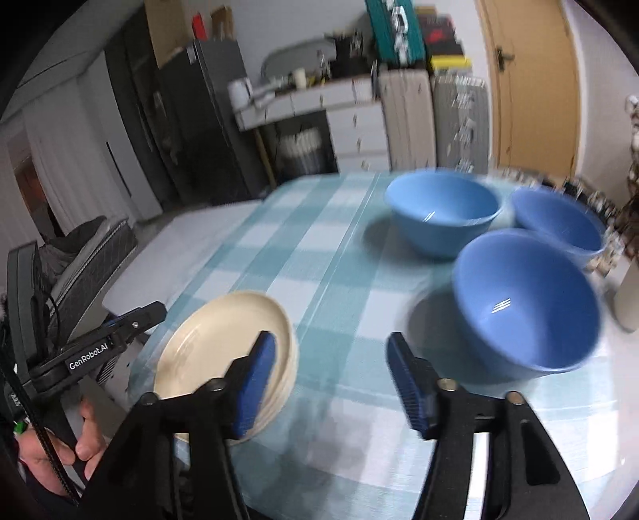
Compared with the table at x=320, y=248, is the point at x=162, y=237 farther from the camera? Yes.
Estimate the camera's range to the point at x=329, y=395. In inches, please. Looks like 8.9 inches.
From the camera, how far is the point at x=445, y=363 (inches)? The camera is 8.8 inches from the point at x=445, y=363.
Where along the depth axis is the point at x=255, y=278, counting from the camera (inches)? That's 15.2 inches.
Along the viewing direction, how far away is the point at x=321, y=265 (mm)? I'd estimate 375 millimeters.
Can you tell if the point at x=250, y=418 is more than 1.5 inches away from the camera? Yes.
